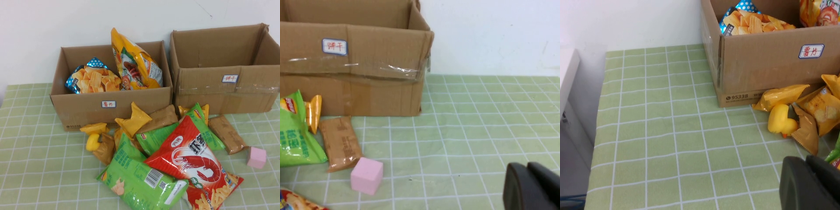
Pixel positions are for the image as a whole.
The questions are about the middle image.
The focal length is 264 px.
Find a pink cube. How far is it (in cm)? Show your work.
Position in the image: (367, 176)
Edge pixels: (361, 192), (371, 159)
Span in pixels = √((371 − 361)² + (192 − 159)²) = 34 px
Actual span ≈ 5.0 cm
Distance = focal length × actual span / span in pixels = 264 × 5.0 / 34 = 38.8 cm
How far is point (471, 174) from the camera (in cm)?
45.2
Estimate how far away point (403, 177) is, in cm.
43.4
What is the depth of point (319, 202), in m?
0.388
